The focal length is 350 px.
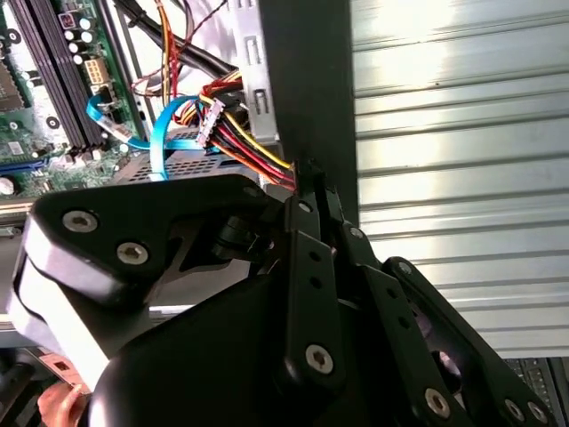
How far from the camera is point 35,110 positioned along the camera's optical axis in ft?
1.079

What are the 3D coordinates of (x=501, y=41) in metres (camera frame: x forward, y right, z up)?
(0.290, 0.182, 0.142)

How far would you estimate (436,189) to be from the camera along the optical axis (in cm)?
36.3

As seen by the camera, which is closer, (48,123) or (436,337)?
(436,337)

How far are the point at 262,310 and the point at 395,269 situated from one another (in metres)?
0.056

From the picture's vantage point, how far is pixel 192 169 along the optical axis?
23.5 centimetres

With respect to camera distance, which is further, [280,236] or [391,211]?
[391,211]

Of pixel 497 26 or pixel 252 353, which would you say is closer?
pixel 252 353

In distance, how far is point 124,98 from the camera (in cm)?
32.0

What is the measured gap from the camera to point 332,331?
0.073 meters

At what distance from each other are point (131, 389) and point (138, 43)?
0.321 metres

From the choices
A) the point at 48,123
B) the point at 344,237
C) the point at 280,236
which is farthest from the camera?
the point at 48,123

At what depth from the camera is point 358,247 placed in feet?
0.394

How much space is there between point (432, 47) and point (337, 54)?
0.199 m

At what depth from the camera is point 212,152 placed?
25.8cm

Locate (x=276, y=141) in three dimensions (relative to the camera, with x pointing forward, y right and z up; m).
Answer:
(0.171, -0.004, 0.034)

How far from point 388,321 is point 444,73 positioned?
29.1 cm

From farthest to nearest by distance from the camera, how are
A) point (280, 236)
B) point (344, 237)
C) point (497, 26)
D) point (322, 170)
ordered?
point (497, 26) > point (322, 170) > point (344, 237) > point (280, 236)

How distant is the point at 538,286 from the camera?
1.371ft

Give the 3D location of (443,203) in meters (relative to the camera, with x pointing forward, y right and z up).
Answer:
(0.371, 0.169, 0.009)

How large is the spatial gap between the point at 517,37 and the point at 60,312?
0.362 m

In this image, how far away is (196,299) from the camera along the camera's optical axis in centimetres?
23.4

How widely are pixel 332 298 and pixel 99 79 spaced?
0.307m
